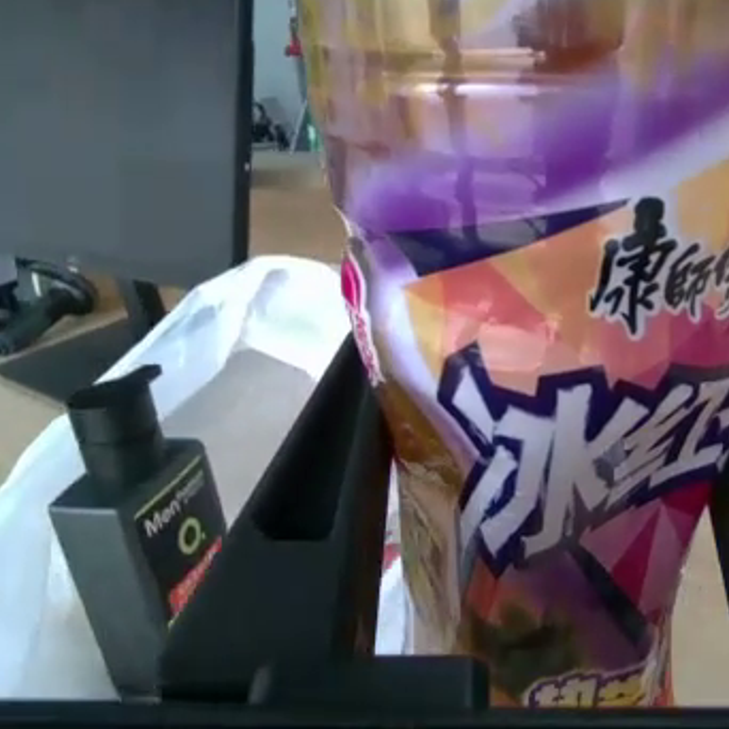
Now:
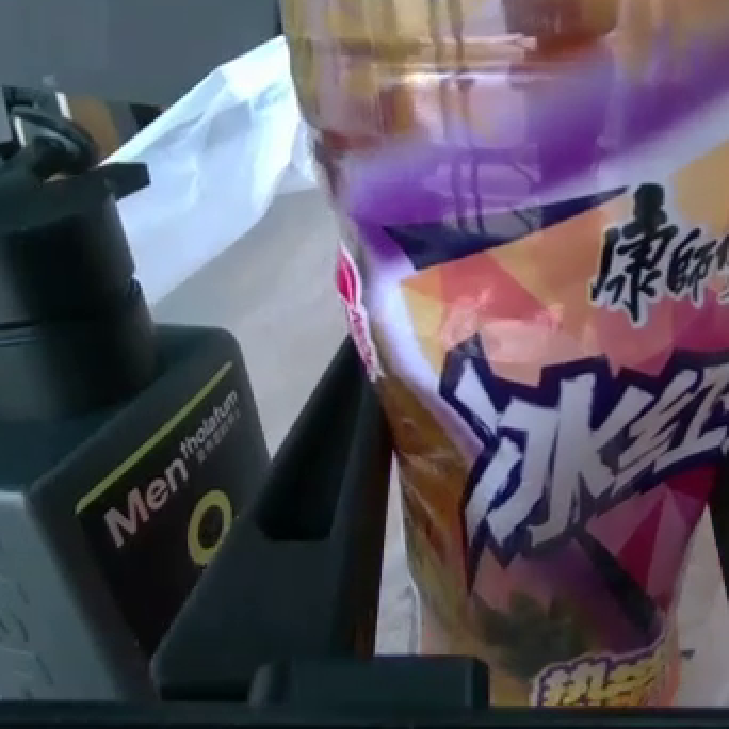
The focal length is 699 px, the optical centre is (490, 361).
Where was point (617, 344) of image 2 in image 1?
moved
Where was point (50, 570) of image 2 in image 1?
[122, 545]
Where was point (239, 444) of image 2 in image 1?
[204, 500]
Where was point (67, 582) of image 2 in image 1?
[128, 551]
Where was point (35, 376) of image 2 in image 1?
[116, 462]
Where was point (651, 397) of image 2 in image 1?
on the gripper
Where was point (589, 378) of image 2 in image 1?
moved
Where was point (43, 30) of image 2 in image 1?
[67, 221]
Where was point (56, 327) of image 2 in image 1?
[126, 441]
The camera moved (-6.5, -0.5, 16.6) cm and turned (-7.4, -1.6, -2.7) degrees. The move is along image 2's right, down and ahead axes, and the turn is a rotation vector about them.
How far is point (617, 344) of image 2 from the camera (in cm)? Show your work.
In image 1: it moved, so can't triangulate
Depth by eye ≈ 7.5 cm
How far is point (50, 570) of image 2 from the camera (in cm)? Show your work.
In image 1: (122, 545)
Lens distortion: small
With the camera's turn undone = (122, 545) rotated by (7.4, 1.6, 2.7) degrees = (149, 433)
Disparity in y = 433 - 570 = -137 px
Pixels from centre = 433 - 361 = 72 px
Depth = (focal length * move down - pixels from centre * move ahead) / disparity = (699 * (-0.5) - 72 * 16.6) / (-137) = (-349.5 - 1195.2) / (-137) = -1544.7 / (-137) = 11.3 cm
